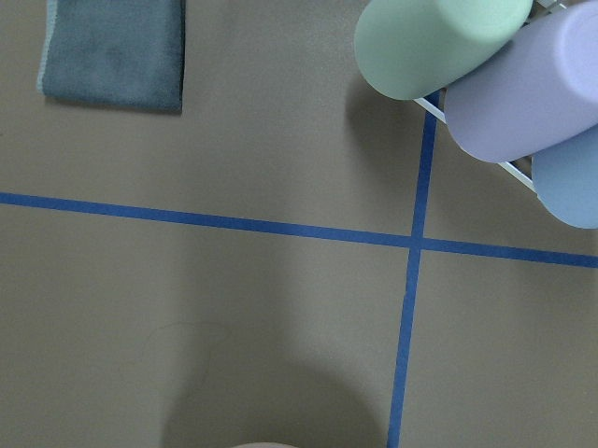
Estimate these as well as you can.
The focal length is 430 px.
How far into the scene is pixel (57, 184), counting from the camera? Reply in plain English.
=> Pixel (57, 184) is at a depth of 387 millimeters.
How far into the scene is pixel (273, 364), counting from the camera? Reply in plain English.
=> Pixel (273, 364) is at a depth of 379 millimeters.
How far into the scene is pixel (458, 379), counting from the camera? Reply in plain English.
=> Pixel (458, 379) is at a depth of 370 millimeters.
How far into the scene is pixel (133, 397), counting from the camera? Reply in plain English.
=> Pixel (133, 397) is at a depth of 387 millimeters.
How far into the scene is pixel (460, 277), counting from the camera? Reply in plain English.
=> Pixel (460, 277) is at a depth of 369 millimeters.
How far into the scene is pixel (170, 82), counting from the camera? Reply in plain English.
=> Pixel (170, 82) is at a depth of 372 millimeters.
Along the viewing direction, how far away is pixel (334, 72)? Reply in plain English.
=> The range from the camera to pixel (334, 72) is 371 millimeters.
I need the actual distance from pixel (273, 364) to pixel (460, 277), not the on-screen one. Reply in plain English.
=> The real-world distance between pixel (273, 364) and pixel (460, 277) is approximately 178 millimeters.
